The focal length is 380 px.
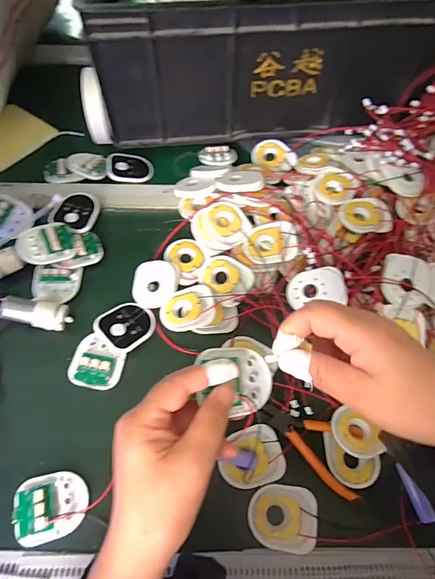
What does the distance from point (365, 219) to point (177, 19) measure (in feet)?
0.972

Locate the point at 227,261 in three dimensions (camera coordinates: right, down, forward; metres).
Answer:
(0.011, -0.031, 0.422)

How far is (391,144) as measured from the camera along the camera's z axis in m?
0.442

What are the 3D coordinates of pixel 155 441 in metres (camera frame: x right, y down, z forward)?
(-0.037, 0.091, 0.224)

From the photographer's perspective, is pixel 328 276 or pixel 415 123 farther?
pixel 415 123

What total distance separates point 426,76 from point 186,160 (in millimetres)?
317

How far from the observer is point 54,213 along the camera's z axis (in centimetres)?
44.9

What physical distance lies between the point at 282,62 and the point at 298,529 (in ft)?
1.610

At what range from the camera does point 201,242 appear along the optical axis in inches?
17.42

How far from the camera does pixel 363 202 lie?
44.0 centimetres

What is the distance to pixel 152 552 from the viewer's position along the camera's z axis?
0.207m

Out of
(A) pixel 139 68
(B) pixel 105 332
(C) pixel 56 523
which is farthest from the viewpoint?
(A) pixel 139 68

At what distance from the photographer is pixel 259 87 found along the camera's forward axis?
1.541 ft

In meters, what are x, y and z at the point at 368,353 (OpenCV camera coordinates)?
(0.087, 0.037, 0.218)

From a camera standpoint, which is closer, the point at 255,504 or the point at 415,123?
the point at 255,504

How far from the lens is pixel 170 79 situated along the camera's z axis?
17.69 inches

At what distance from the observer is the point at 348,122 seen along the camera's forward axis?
521 millimetres

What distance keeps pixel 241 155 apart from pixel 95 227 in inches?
8.70

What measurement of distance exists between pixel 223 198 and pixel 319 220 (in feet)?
0.385

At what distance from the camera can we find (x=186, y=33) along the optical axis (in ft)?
1.347

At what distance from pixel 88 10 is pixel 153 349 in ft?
1.136

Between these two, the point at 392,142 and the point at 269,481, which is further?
the point at 392,142

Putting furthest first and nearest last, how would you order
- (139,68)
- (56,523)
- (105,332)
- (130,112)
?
(130,112) → (139,68) → (105,332) → (56,523)
